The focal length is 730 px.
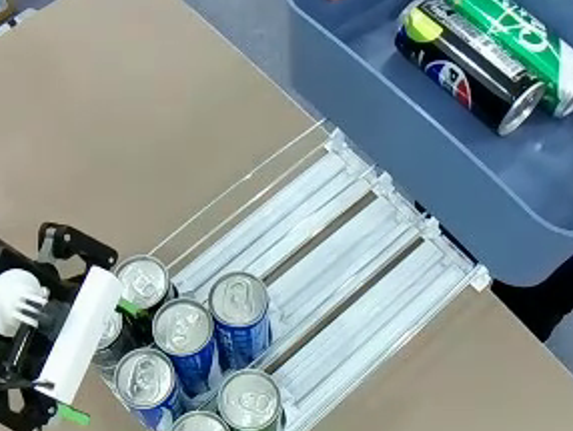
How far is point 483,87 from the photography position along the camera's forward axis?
541 mm

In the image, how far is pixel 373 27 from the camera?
62.1 cm

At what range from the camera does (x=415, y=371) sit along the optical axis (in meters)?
0.721

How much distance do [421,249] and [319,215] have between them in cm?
11.8

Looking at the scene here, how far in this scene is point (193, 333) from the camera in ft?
1.939

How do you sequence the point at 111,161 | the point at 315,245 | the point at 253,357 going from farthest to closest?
1. the point at 111,161
2. the point at 315,245
3. the point at 253,357

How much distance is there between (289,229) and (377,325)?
0.144 meters

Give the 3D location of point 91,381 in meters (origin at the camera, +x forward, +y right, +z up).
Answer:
(0.715, -0.203, -0.168)

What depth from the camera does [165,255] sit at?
78.3cm

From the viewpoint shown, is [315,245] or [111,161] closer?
[315,245]

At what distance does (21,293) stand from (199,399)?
0.310 m

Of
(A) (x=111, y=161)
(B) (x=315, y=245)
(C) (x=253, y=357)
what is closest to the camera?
(C) (x=253, y=357)

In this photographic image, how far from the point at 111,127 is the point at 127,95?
0.167 feet

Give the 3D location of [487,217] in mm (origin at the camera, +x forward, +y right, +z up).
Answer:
(486, 138, 0)

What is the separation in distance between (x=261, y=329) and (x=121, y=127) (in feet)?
1.181

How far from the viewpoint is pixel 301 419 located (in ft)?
2.268

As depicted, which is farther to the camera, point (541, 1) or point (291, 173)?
point (291, 173)

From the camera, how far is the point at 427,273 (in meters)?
0.766

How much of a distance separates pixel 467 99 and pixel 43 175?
20.16 inches

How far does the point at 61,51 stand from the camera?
92.1 centimetres

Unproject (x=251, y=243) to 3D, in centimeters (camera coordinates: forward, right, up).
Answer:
(78.3, -3.8, -3.0)

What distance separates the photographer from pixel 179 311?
0.600 meters

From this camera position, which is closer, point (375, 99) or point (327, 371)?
point (375, 99)
